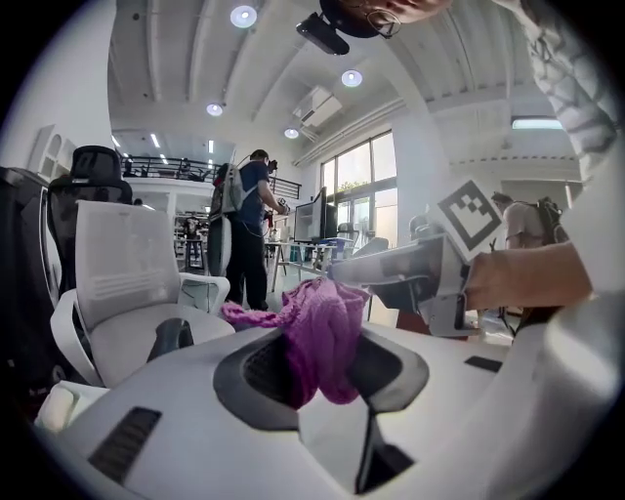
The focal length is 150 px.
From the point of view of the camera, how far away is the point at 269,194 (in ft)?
3.682

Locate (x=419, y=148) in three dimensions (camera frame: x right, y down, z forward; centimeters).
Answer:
(255.9, -247.1, 273.5)

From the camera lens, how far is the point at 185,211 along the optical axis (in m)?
4.543

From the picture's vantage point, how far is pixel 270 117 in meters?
4.394

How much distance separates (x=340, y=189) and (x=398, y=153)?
2404mm

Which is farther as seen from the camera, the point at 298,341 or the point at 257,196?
the point at 257,196

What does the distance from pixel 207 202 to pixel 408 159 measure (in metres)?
6.439

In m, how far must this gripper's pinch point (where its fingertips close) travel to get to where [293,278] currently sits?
2.909

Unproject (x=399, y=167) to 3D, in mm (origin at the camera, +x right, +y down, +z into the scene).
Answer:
(2202, -2133, 3211)

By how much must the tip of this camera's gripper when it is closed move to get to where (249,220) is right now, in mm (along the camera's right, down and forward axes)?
(-507, -285, 968)

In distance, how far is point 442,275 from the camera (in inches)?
4.29

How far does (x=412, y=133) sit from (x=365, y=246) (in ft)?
13.379

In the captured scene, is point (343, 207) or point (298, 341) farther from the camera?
point (343, 207)

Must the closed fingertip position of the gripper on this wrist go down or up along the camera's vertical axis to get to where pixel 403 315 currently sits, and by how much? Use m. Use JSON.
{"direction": "down", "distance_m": 0.324}

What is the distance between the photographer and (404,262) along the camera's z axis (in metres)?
0.128

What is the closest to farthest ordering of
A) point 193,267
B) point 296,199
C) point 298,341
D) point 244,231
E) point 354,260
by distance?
point 298,341 < point 354,260 < point 244,231 < point 193,267 < point 296,199

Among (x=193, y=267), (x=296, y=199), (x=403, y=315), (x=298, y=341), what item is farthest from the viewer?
(x=296, y=199)

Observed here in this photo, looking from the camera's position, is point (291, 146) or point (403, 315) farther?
point (291, 146)

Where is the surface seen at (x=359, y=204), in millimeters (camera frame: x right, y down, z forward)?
(1487, -1491, 4601)

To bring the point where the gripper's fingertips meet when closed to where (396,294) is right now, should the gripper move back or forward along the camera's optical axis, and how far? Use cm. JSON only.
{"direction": "forward", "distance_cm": 6.6}

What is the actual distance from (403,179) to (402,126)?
1.594 m

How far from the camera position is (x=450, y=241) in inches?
3.97

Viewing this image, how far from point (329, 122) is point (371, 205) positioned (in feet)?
11.885

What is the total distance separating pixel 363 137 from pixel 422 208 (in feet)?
10.259

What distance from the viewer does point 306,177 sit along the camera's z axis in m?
6.103

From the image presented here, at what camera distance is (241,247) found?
1107mm

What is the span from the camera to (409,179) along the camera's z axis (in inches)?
120.17
